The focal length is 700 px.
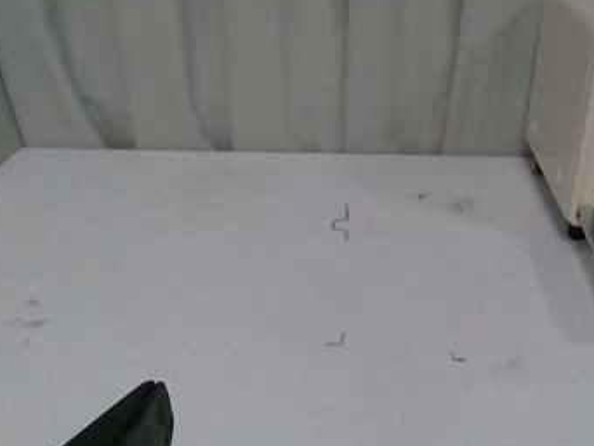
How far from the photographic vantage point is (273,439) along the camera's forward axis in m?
0.44

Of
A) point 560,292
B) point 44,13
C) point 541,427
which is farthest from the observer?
point 44,13

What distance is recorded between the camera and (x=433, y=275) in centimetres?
58.2

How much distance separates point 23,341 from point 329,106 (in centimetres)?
40.4

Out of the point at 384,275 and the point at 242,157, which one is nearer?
the point at 384,275

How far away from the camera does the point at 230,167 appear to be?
794 mm

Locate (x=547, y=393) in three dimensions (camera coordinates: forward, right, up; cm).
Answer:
(45.3, 17.1, -11.6)

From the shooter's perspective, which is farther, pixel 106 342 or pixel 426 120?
pixel 426 120

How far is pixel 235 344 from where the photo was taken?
519 mm

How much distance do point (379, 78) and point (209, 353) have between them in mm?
380

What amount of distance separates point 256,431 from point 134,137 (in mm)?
471

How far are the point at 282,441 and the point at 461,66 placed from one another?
0.46 metres

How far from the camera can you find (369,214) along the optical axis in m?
0.69

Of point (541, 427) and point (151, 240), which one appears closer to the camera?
point (541, 427)

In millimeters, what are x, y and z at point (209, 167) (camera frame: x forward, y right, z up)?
(795, -96, 62)

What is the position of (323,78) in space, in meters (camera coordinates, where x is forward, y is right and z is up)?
(0.764, 0.031, 0.157)

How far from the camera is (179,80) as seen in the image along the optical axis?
0.78m

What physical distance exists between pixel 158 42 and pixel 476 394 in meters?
0.51

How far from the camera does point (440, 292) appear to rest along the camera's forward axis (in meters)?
0.56

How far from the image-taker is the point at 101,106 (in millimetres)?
817

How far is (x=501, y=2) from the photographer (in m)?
0.69

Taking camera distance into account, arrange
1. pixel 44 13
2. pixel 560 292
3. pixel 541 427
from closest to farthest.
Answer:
pixel 541 427
pixel 560 292
pixel 44 13

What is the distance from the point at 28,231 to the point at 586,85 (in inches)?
20.53
